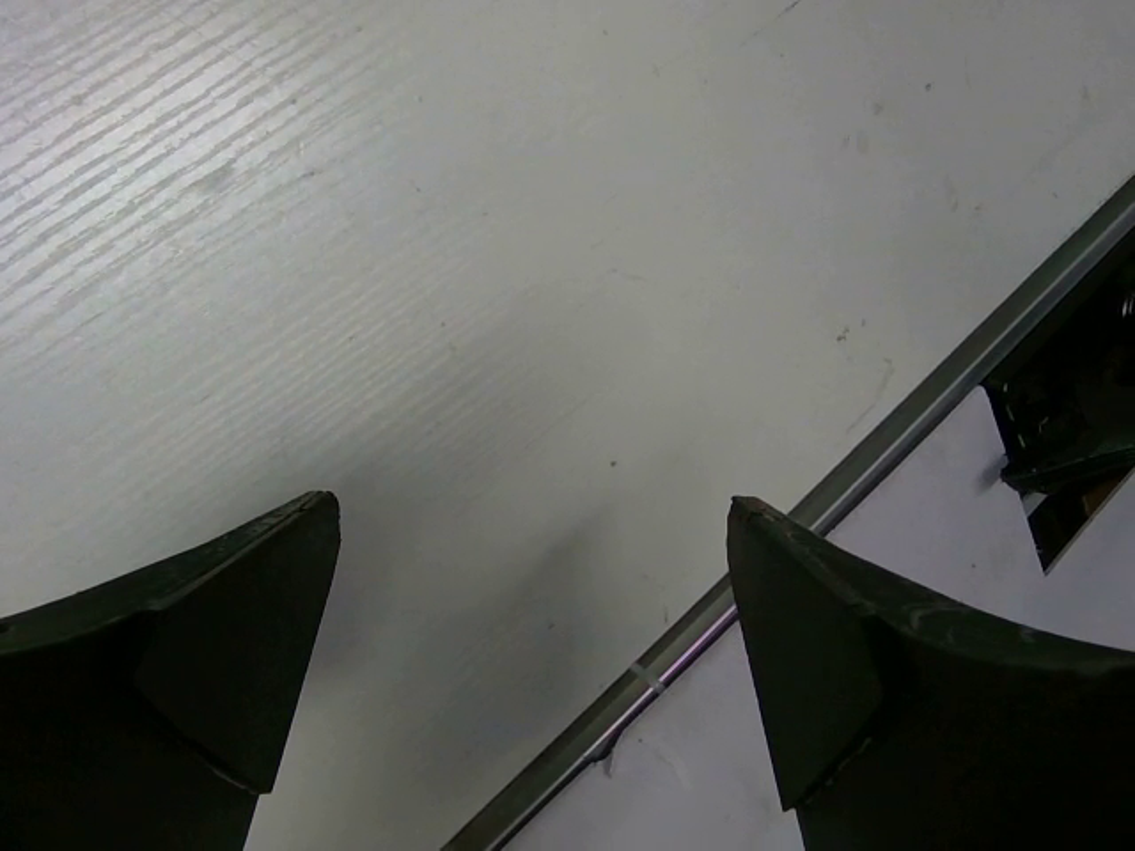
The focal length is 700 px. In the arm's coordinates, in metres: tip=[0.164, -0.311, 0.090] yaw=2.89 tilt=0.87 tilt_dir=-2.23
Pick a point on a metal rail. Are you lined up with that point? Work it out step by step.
Metal rail: pixel (593, 734)
Going straight down, the gripper lands at: (439, 463)
Gap right in the picture ~ 0.055 m
Gap up in the picture ~ -0.103 m
Picture right, in the arm's axes = (cos(yaw), sin(yaw)) = (cos(2.89), sin(2.89)) = (-0.969, 0.249)
Picture up, in the arm's axes = (-sin(yaw), cos(yaw)) = (-0.249, -0.969)
Move = gap right * picture right + gap up * picture up = 0.055 * (-0.969, 0.249) + (-0.103) * (-0.249, -0.969) = (-0.028, 0.114) m
New position = tip + move = (0.164, -0.311) + (-0.028, 0.114) = (0.136, -0.197) m
Length of the move = sqrt((-0.028)**2 + 0.114**2) = 0.117 m
Lined up (within 0.02 m)? 0.117 >= 0.02, so no
